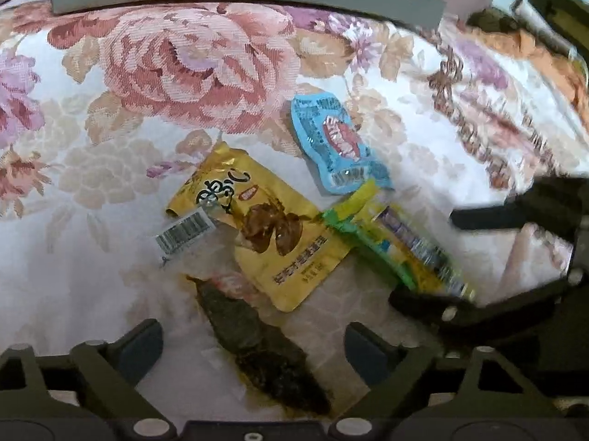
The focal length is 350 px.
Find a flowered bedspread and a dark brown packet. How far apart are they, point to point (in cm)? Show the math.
Flowered bedspread: at (18, 203), depth ≈ 17.0 cm
Dark brown packet: at (263, 351), depth ≈ 14.7 cm
Offset in the image plane ≈ 16.1 cm
Depth offset = 17.0 - 14.7 = 2.3 cm
Distance = √(offset in the image plane² + depth offset²) = √(16.1² + 2.3²) = 16.3 cm
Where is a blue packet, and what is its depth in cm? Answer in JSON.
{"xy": [336, 149], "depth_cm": 22.7}
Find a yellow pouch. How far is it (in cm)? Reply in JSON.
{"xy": [273, 241], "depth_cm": 18.5}
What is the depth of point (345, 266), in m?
0.189
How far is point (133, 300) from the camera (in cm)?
15.8
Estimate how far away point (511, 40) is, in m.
0.521
